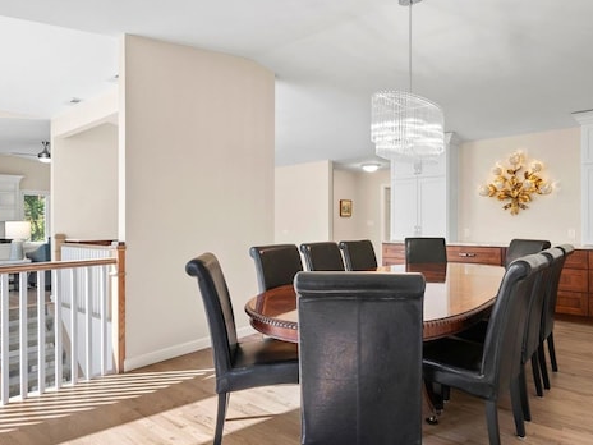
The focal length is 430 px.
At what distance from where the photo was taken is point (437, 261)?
4.14m

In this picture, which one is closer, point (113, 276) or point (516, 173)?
point (113, 276)

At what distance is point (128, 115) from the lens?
3205 millimetres

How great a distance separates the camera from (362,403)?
4.78ft

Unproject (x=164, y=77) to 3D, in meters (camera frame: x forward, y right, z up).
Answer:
(3.38, -0.99, 1.10)

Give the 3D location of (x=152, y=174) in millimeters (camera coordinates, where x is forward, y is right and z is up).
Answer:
(3326, -1063, 357)

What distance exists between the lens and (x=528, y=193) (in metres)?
5.49

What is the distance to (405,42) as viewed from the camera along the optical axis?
309 centimetres

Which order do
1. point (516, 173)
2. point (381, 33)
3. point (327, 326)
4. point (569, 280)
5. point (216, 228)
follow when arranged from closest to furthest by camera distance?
1. point (327, 326)
2. point (381, 33)
3. point (216, 228)
4. point (569, 280)
5. point (516, 173)

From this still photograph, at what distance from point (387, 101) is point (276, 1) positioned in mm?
945

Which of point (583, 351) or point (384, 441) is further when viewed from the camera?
point (583, 351)

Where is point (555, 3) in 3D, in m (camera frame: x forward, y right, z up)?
(2.45, 1.55, 1.32)

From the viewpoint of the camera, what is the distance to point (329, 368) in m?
1.46

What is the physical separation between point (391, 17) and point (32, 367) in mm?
4919

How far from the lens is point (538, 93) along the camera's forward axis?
4.05 meters

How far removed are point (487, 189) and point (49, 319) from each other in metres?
5.82

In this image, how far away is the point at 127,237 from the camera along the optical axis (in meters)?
3.21

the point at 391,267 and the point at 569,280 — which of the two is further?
the point at 569,280

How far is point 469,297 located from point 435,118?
4.83 feet

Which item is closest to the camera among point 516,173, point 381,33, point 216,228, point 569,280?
point 381,33

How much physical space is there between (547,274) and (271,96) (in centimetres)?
278

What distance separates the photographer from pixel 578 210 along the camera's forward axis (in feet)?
16.7

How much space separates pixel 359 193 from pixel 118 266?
6.97 m
